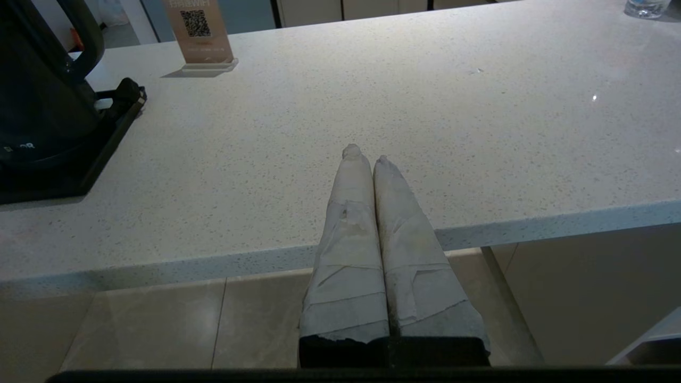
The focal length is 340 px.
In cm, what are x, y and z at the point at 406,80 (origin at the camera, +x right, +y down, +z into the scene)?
(10.0, -17.8, 53.5)

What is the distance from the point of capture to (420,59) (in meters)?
0.580

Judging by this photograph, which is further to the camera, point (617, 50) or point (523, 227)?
point (617, 50)

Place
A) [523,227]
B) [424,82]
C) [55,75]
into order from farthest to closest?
[424,82] → [55,75] → [523,227]

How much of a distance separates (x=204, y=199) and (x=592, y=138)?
457 mm

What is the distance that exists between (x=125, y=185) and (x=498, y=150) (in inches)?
17.61

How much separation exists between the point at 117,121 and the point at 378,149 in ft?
1.245

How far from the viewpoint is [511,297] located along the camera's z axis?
1217 millimetres

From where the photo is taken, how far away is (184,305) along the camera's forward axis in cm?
131.6

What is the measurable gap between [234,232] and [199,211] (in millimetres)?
55

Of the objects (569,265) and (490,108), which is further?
(569,265)

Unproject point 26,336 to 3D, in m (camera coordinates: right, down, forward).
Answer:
(-0.959, 0.434, 1.027)

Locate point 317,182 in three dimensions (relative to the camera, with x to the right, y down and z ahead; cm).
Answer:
(-2.8, -1.2, 38.4)

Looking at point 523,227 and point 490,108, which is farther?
point 490,108

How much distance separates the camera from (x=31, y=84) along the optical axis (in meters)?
0.391

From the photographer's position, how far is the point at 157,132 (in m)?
0.489

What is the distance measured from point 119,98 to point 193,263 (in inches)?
13.16

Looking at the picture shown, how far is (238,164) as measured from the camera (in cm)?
42.1

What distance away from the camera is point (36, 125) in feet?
1.347

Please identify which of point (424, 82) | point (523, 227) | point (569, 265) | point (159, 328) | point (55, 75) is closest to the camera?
point (523, 227)

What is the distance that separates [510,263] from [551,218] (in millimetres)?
872

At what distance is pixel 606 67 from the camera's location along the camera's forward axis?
1.687 feet

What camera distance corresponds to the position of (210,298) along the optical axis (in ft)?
4.368
